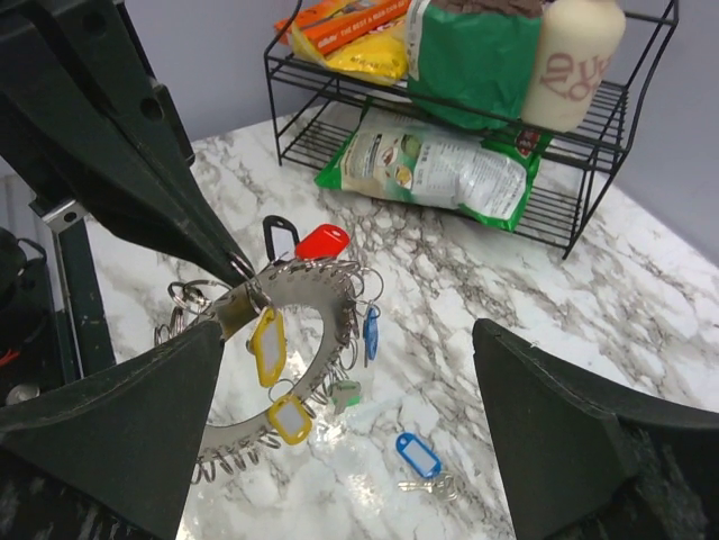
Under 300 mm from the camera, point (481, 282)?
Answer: no
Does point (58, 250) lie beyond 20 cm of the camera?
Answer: yes
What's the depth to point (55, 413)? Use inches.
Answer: 3.0 in
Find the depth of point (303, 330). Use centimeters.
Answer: 49.7 cm
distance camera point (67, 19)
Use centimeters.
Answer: 14.7 cm
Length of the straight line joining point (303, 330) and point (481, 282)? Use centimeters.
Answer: 22.3 cm
